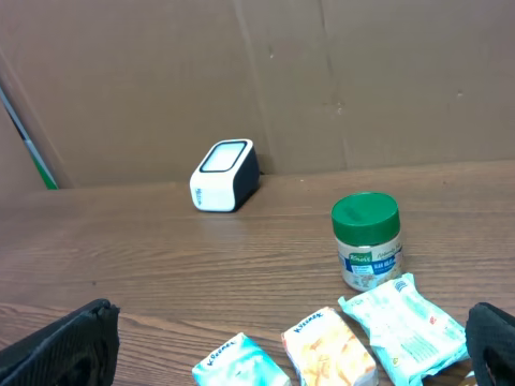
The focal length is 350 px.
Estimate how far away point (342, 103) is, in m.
0.593
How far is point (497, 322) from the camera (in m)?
0.081
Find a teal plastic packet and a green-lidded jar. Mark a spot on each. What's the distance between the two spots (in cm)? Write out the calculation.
Teal plastic packet: pixel (416, 336), depth ≈ 26.1 cm
Green-lidded jar: pixel (366, 225), depth ≈ 31.4 cm
Offset across the image ≈ 8.3 cm
Depth offset = 31.4 - 26.1 = 5.3 cm
Total distance = √(offset across the image² + depth offset²) = √(8.3² + 5.3²) = 9.8 cm
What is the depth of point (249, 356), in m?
0.273
